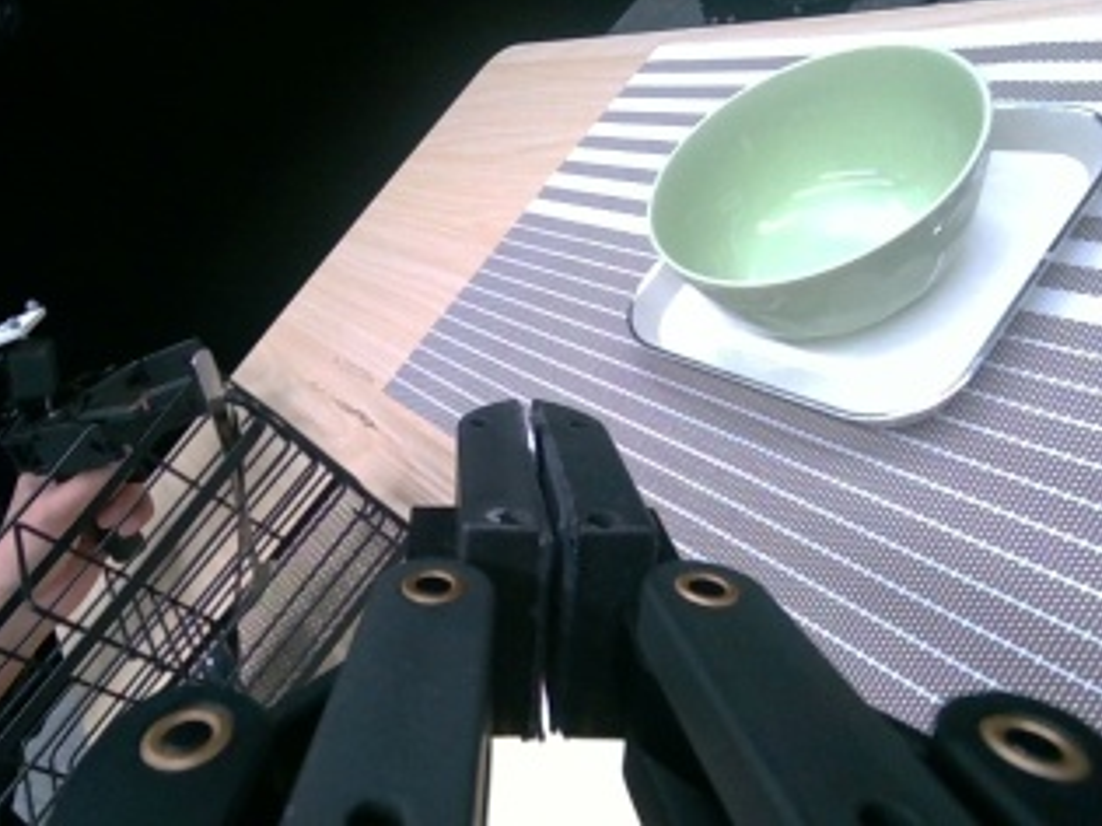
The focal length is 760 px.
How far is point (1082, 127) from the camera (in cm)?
28.5
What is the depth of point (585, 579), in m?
0.076
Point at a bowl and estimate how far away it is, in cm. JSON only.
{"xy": [820, 180], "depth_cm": 33.2}
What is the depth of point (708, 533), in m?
0.299
